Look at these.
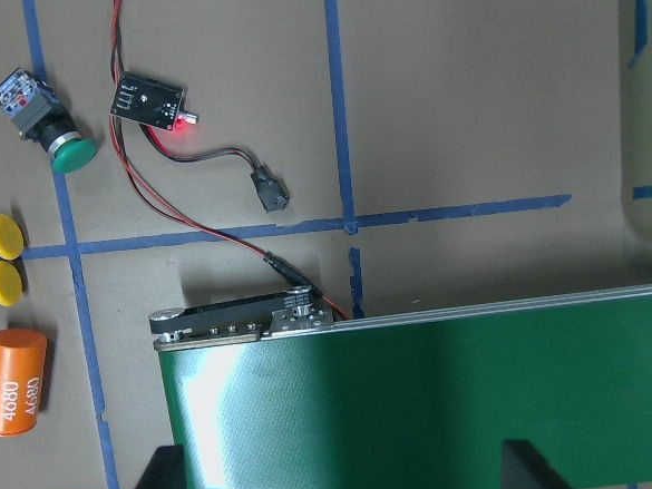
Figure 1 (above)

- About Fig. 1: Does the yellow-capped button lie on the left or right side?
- Left
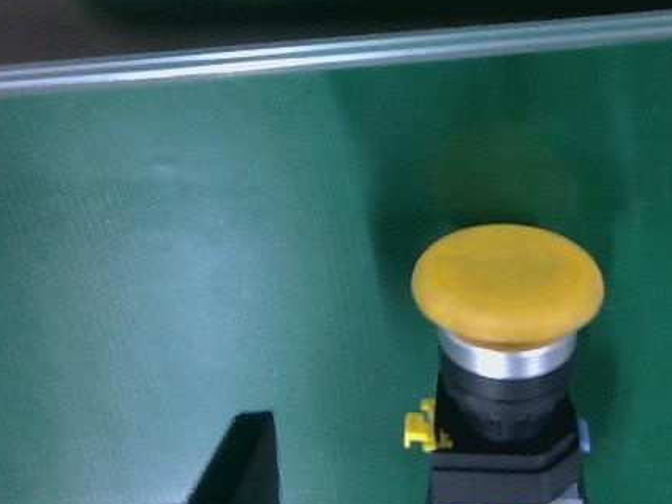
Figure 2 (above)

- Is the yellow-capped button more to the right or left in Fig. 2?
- Right
